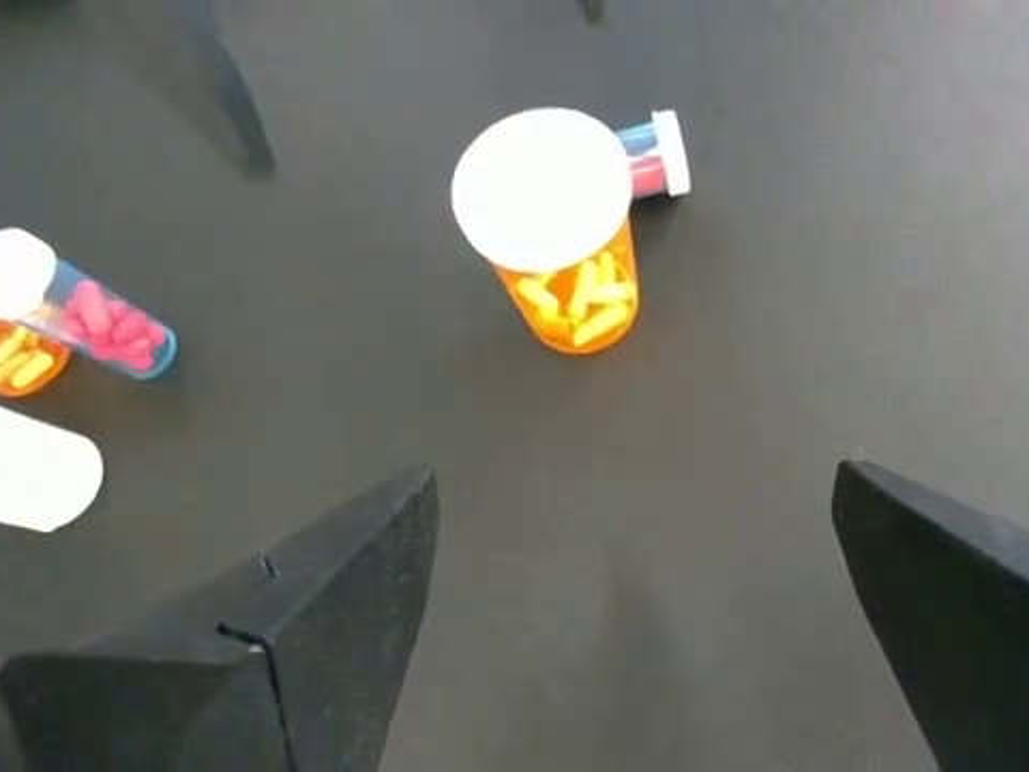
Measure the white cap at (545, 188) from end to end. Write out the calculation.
Actual size: about 4.5 cm
Edge pixels: (456, 218), (627, 161)
Apparent size = sqrt((627 - 456)^2 + (218 - 161)^2) = 180 px
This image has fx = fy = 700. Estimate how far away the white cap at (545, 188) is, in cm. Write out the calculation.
Depth = focal length * actual size / apparent size = 700 * 4.5 / 180 = 17.5 cm
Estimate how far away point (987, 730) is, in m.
0.074
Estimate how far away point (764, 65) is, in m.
0.257
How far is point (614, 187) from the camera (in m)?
0.170
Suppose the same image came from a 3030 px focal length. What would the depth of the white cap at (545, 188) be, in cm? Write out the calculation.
Depth = focal length * actual size / apparent size = 3030 * 4.5 / 180 = 75.8 cm
